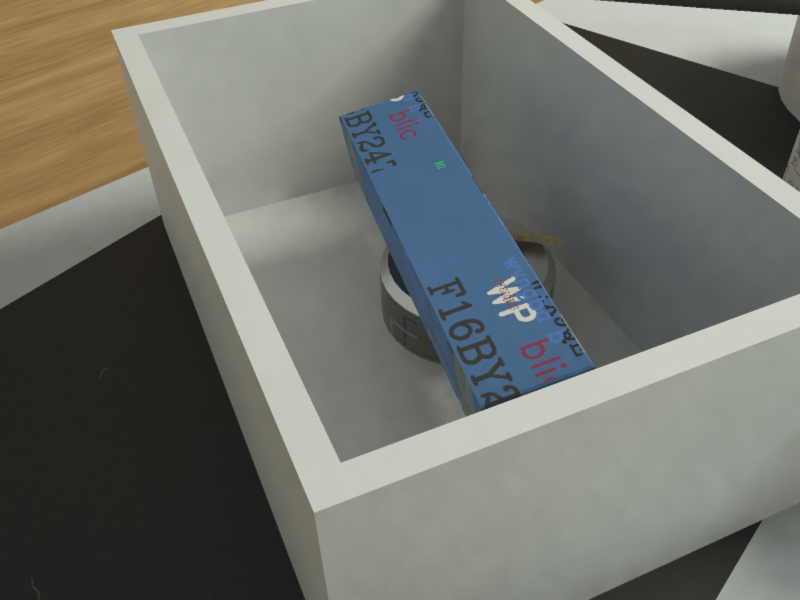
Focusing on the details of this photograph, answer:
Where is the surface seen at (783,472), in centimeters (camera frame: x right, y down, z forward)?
(14.4, 6.5, 30.8)

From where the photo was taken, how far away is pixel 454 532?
233mm

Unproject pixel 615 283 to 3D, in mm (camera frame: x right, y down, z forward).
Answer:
(105, -8, 400)

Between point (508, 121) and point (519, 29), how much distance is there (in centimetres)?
5.5

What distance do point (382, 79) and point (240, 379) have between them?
242mm

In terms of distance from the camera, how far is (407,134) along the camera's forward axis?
38.7 cm

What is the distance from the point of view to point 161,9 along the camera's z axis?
0.821 m

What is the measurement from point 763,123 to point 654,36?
0.142m

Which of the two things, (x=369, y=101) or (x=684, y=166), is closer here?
(x=684, y=166)

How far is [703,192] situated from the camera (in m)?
0.321

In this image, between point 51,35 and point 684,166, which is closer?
point 684,166

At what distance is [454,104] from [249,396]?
28.5 centimetres

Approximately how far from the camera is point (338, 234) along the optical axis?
0.469m

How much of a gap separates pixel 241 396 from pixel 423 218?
0.105 m

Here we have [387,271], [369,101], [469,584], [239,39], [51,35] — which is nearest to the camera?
[469,584]

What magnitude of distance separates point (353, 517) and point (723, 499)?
0.527 feet

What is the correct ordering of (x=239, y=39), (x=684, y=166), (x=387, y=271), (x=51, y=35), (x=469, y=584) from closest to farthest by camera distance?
(x=469, y=584), (x=684, y=166), (x=387, y=271), (x=239, y=39), (x=51, y=35)

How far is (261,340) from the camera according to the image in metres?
0.242

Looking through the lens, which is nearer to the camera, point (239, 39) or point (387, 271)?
point (387, 271)

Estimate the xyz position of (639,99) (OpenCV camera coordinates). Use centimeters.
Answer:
(9.9, -8.3, 34.1)

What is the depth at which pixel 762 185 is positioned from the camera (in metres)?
0.294

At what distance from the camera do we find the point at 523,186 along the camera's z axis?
0.459 meters

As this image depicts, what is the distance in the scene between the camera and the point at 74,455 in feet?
1.187
